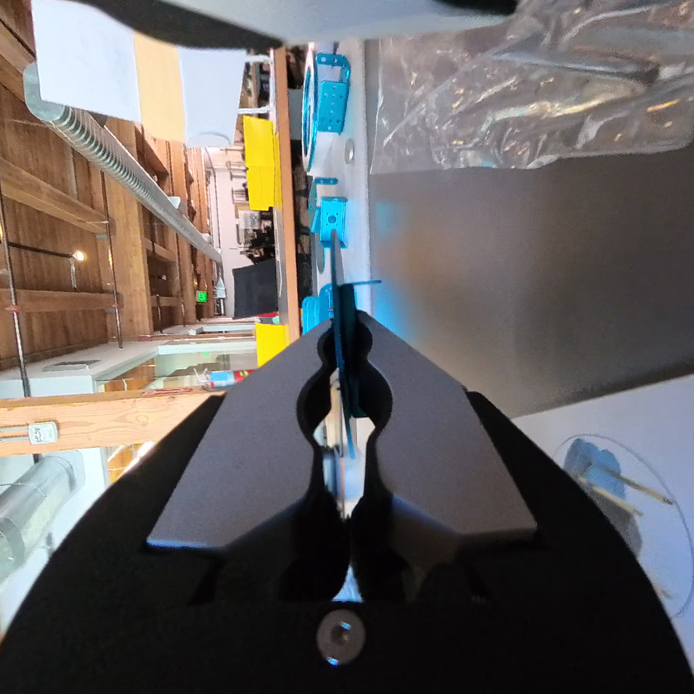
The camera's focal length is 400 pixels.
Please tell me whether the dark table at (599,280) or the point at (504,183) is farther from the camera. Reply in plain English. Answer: The point at (504,183), I'd say.
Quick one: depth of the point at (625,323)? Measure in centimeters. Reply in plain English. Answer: Approximately 10.1 cm.
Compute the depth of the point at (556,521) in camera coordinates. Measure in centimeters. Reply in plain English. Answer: Looks like 6.6 cm.
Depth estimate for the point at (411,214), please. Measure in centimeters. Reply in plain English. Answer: 23.7 cm or so.
